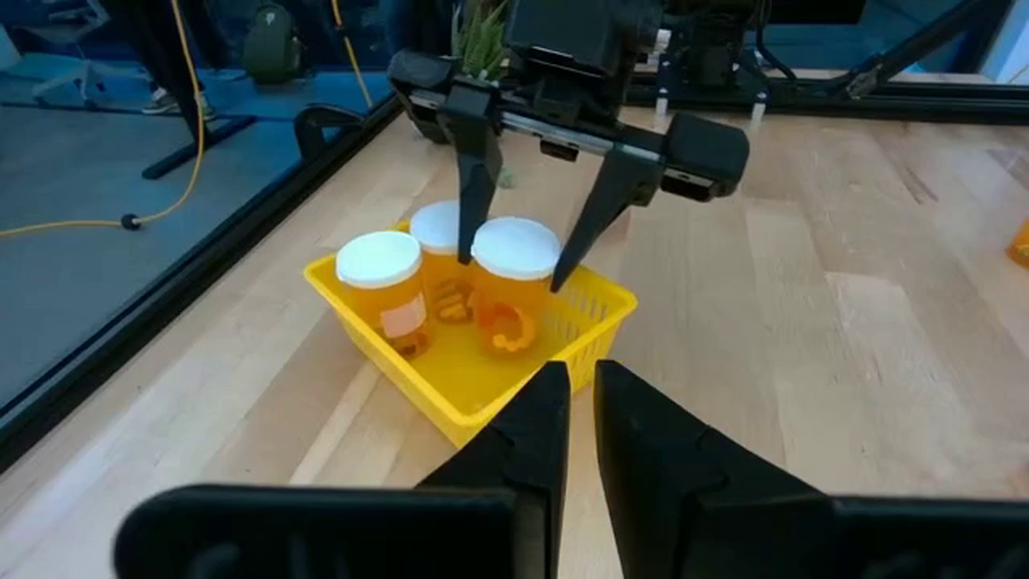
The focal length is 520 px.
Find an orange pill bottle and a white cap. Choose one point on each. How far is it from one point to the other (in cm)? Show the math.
Orange pill bottle: at (434, 222), depth ≈ 30.3 cm
White cap: at (516, 248), depth ≈ 26.8 cm
Gap across the image ≈ 5.1 cm
Depth gap = 30.3 − 26.8 = 3.5 cm
Distance = √(gap across the image² + depth gap²) = √(5.1² + 3.5²) = 6.2 cm
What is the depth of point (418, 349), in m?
0.307
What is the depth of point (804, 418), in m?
0.270
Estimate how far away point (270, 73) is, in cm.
329.7
